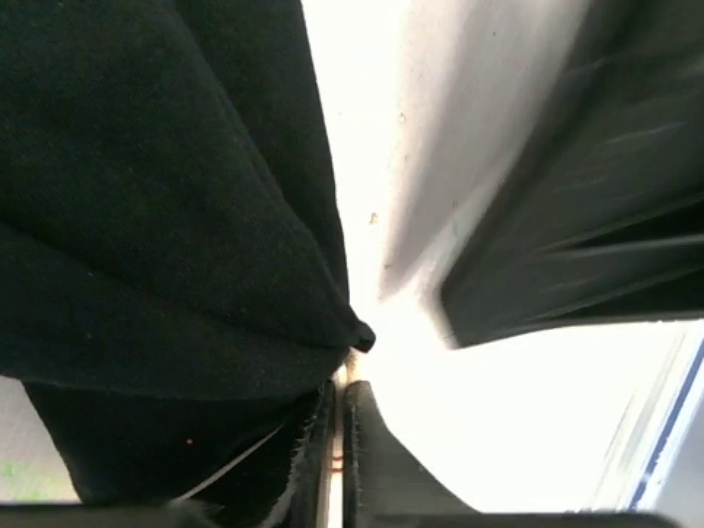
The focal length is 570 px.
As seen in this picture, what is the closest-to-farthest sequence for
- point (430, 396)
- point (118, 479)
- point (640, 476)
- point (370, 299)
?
1. point (118, 479)
2. point (370, 299)
3. point (430, 396)
4. point (640, 476)

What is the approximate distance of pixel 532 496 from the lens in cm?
24.9

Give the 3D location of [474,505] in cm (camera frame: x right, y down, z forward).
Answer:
(5.0, 9.8, 22.4)

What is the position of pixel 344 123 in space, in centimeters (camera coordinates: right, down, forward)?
(-0.2, -3.6, 14.6)

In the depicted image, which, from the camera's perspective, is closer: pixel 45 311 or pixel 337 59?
pixel 45 311

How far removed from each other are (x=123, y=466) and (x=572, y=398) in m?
0.196

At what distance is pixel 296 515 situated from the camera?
2.63 inches

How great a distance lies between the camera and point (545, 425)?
24.1 cm

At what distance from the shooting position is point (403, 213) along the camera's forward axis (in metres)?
0.165

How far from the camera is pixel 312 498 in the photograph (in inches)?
3.01

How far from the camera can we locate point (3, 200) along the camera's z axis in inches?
3.83

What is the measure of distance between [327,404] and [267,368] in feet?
0.055

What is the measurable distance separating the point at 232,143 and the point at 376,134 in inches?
1.84

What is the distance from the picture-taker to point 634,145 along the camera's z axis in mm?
100

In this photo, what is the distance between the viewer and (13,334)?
9.8 centimetres

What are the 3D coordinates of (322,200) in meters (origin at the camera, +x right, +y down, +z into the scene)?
(-0.007, -0.015, 0.139)

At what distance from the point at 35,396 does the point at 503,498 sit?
19.1 cm

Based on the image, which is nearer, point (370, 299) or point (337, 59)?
point (337, 59)

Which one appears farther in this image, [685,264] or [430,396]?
[430,396]

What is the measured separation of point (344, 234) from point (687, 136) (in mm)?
84

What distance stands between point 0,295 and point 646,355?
0.280 meters

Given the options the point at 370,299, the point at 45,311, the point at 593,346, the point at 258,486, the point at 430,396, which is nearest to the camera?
the point at 258,486

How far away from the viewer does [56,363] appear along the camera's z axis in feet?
0.341
